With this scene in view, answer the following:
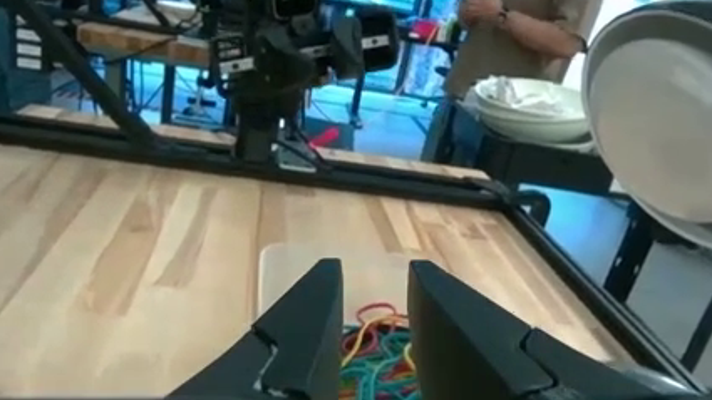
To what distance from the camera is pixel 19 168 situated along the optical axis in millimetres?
622

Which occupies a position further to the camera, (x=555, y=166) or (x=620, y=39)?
(x=555, y=166)

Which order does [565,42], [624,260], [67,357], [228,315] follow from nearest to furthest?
[67,357], [228,315], [565,42], [624,260]

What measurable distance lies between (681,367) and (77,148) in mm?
711

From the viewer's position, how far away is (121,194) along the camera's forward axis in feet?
2.008

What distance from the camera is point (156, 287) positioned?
46.1 cm

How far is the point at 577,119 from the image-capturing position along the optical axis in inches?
51.69

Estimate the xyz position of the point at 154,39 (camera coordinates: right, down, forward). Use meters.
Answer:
(-0.621, -0.497, 1.655)

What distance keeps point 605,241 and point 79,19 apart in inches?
86.57

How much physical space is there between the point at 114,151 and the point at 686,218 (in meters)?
0.647

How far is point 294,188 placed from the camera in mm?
735

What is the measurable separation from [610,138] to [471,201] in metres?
0.507

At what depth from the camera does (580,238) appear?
7.591ft

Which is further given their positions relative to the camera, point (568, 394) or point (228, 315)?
point (228, 315)

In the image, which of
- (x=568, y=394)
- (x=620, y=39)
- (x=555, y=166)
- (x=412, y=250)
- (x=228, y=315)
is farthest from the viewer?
(x=555, y=166)

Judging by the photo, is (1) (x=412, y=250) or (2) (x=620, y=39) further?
(1) (x=412, y=250)

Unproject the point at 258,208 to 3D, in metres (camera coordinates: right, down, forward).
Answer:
(-0.117, 0.010, 0.654)

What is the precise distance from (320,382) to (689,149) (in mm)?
245

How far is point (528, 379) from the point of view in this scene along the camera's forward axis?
6.4 centimetres

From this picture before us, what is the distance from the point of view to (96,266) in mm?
471

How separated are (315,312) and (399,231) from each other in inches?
23.51

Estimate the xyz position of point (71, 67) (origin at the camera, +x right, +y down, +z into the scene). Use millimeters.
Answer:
(-350, -163, 653)

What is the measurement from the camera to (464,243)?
2.233 ft
